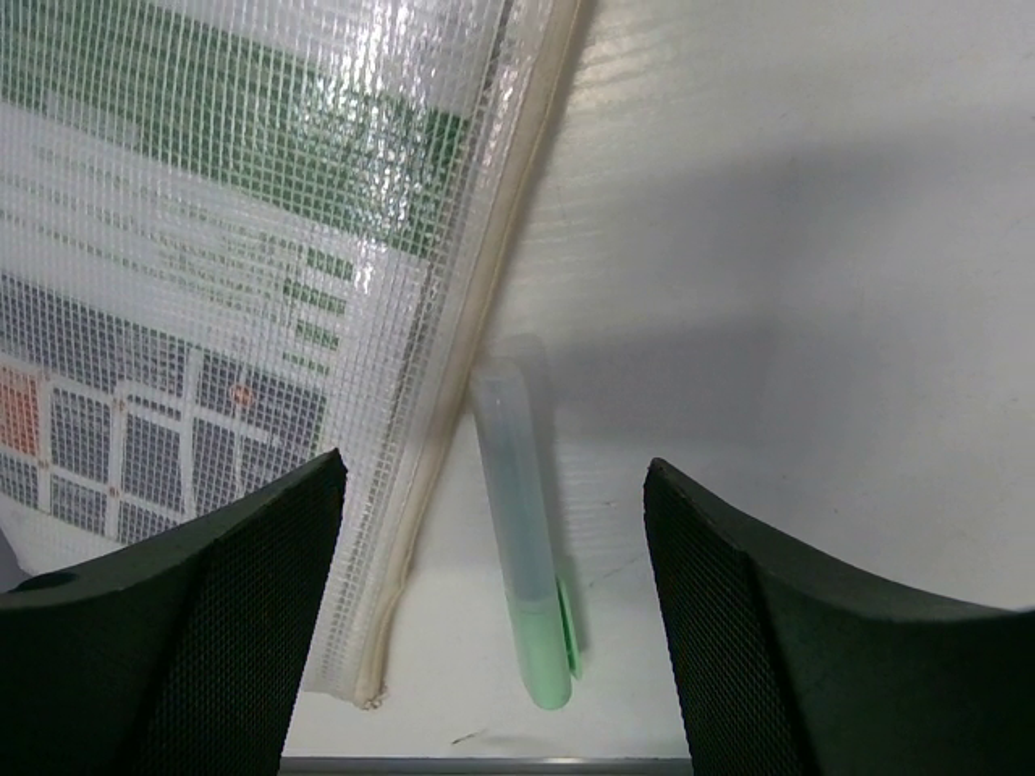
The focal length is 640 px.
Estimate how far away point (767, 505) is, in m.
0.19
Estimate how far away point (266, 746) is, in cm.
10.6
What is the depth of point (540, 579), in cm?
19.6
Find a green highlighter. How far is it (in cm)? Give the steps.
Position in the image: (537, 597)
Edges: (497, 539), (546, 529)
Size in pixels = √((546 - 497)² + (539 - 529)²) = 50 px
Real size ≈ 1.5 cm
Distance from the camera = focal length × real size / size in pixels = 640 × 1.5 / 50 = 19.2 cm
